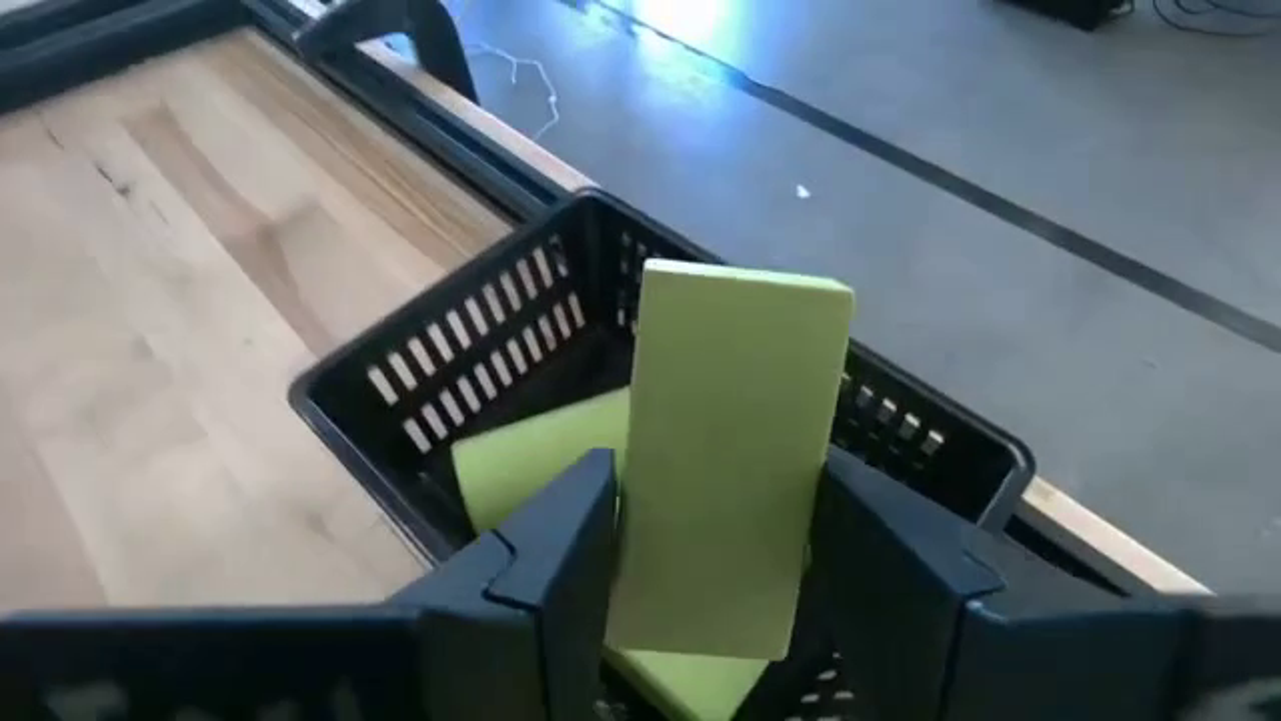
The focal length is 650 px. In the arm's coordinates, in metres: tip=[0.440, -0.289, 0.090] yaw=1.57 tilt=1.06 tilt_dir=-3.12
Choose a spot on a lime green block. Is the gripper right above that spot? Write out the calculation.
Lime green block: at (731, 441)
Going straight down, the gripper lands at: (718, 472)
Gap right in the picture ~ 0.001 m
Gap up in the picture ~ -0.004 m
Picture right, in the arm's axes = (cos(yaw), sin(yaw)) = (cos(1.57), sin(1.57)) = (0.001, 1.000)
Picture up, in the arm's axes = (-sin(yaw), cos(yaw)) = (-1.000, 0.001)
Move = gap right * picture right + gap up * picture up = 0.001 * (0.001, 1.000) + (-0.004) * (-1.000, 0.001) = (0.004, 0.001) m
Target = tip + move = (0.440, -0.289) + (0.004, 0.001) = (0.444, -0.288) m
Distance to move = sqrt(0.004**2 + 0.001**2) = 0.004 m
Lined up (within 0.02 m)? 0.004 < 0.02, so yes
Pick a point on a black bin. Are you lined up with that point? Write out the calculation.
Black bin: at (403, 371)
Going straight down, the gripper lands at: (718, 472)
Gap right in the picture ~ -0.091 m
Gap up in the picture ~ 0.070 m
Picture right, in the arm's axes = (cos(yaw), sin(yaw)) = (cos(1.57), sin(1.57)) = (0.001, 1.000)
Picture up, in the arm's axes = (-sin(yaw), cos(yaw)) = (-1.000, 0.001)
Move = gap right * picture right + gap up * picture up = -0.091 * (0.001, 1.000) + 0.070 * (-1.000, 0.001) = (-0.070, -0.091) m
Target = tip + move = (0.440, -0.289) + (-0.070, -0.091) = (0.370, -0.380) m
Distance to move = sqrt((-0.070)**2 + (-0.091)**2) = 0.115 m
Lined up (within 0.02 m)? 0.115 >= 0.02, so no
